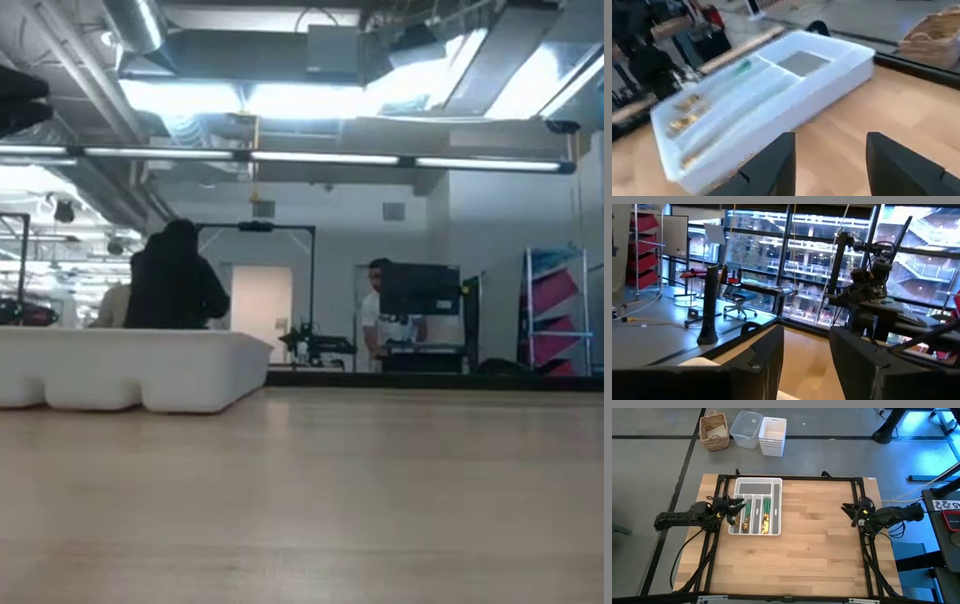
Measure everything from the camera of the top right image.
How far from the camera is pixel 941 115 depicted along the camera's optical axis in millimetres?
411

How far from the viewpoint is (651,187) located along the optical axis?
53.4 centimetres

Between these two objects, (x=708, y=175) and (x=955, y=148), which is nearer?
(x=955, y=148)

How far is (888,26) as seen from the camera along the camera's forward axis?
2.882 m

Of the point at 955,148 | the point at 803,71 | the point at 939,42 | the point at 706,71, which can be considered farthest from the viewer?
the point at 939,42

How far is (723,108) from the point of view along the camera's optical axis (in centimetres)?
61.8

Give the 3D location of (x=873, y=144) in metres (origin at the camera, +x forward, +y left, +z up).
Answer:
(0.097, -0.028, -0.015)

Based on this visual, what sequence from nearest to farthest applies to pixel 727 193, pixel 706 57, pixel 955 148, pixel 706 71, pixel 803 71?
1. pixel 727 193
2. pixel 955 148
3. pixel 803 71
4. pixel 706 71
5. pixel 706 57

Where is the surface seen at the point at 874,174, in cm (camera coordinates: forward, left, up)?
(9.6, -2.8, -2.4)

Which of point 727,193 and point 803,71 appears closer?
point 727,193

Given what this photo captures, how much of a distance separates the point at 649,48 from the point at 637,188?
1.051ft

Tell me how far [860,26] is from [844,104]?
2.804 metres

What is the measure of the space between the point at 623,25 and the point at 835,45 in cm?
38.9

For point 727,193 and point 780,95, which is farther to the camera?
point 780,95

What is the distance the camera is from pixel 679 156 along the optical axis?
1.772ft

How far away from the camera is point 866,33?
2.940m

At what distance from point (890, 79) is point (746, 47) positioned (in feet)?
1.813

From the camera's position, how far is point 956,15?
6.687 feet

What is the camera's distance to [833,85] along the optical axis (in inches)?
20.36

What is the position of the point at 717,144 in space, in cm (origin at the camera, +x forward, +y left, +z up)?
(49.5, 10.6, -7.3)

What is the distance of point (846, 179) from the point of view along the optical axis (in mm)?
383

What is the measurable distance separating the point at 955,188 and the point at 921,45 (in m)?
2.054

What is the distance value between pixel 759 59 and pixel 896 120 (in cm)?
37.8
